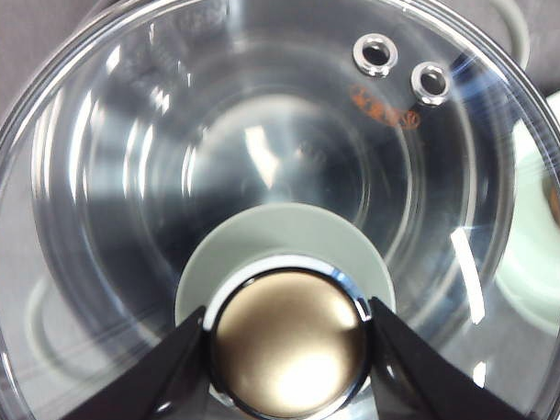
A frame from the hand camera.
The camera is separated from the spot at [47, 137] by 20.2 centimetres.
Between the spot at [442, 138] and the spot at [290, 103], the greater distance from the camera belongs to the spot at [290, 103].
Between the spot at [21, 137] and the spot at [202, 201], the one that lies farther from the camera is the spot at [202, 201].
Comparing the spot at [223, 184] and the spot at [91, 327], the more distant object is the spot at [223, 184].
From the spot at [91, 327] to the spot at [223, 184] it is 13.2 centimetres.
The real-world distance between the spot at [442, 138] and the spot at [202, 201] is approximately 17.0 centimetres.
